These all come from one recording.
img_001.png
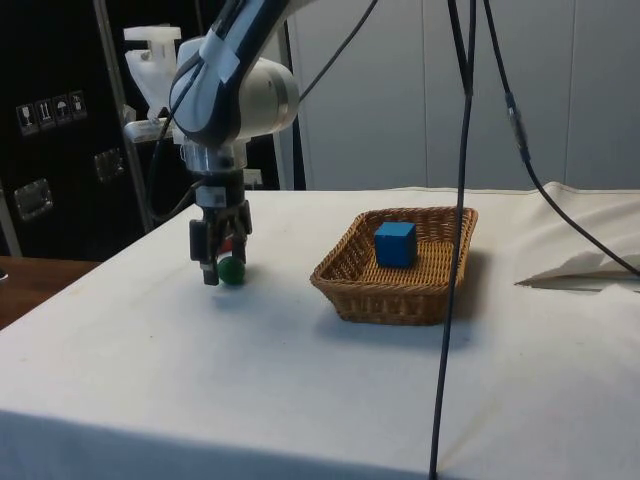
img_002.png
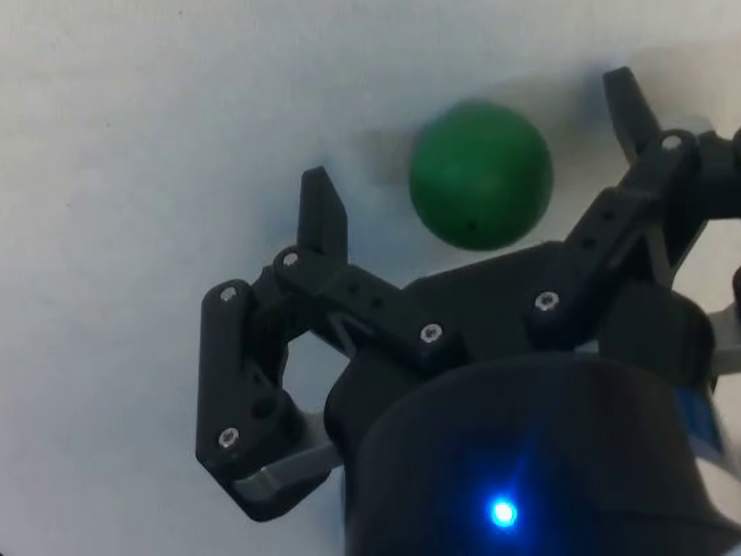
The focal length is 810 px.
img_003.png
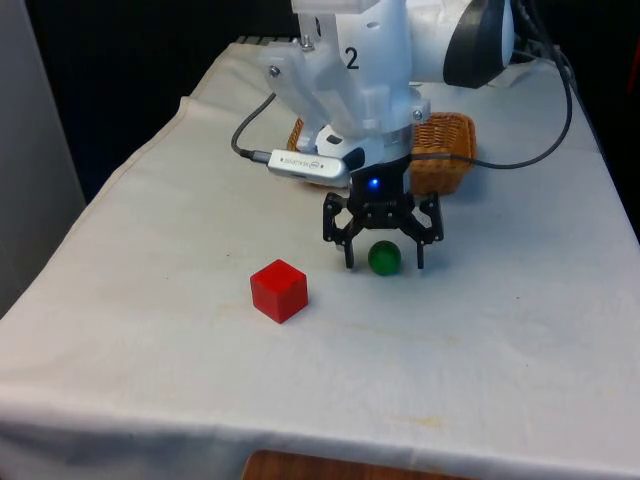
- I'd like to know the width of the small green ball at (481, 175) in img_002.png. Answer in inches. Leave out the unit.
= 1.7
